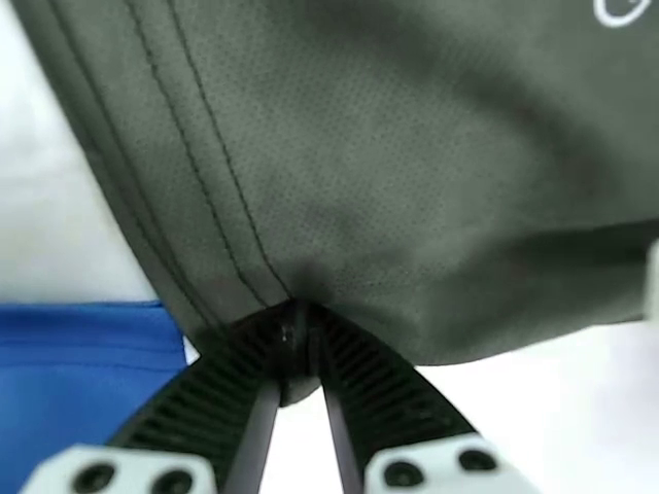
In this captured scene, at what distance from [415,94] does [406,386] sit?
6.1 centimetres

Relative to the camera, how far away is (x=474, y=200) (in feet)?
0.37

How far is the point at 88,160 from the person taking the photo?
0.329 feet

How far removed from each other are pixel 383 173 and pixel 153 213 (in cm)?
5.3

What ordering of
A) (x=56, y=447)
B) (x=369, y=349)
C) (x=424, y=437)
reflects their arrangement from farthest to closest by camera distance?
(x=56, y=447), (x=369, y=349), (x=424, y=437)

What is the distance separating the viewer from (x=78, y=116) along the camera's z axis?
0.10 meters

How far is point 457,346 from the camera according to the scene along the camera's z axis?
0.13 meters

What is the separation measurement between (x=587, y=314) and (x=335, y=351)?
7.1 centimetres

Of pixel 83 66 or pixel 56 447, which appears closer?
pixel 83 66

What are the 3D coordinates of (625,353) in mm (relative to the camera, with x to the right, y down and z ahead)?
(86, 31, 135)

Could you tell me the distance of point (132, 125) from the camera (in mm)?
97

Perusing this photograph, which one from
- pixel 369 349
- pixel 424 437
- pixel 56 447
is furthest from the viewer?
pixel 56 447

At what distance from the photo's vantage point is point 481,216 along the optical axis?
0.11m

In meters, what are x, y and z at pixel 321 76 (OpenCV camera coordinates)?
(-0.002, -0.035, 0.096)

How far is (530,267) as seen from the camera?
0.12 metres

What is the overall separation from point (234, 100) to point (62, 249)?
55mm

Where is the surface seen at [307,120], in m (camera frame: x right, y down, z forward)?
(-0.005, -0.027, 0.099)

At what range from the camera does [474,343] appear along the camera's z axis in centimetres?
12.7

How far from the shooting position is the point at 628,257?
0.12 metres

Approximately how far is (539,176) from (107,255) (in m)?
0.10

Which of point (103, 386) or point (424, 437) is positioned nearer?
point (424, 437)

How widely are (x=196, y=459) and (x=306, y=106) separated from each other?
0.229 feet
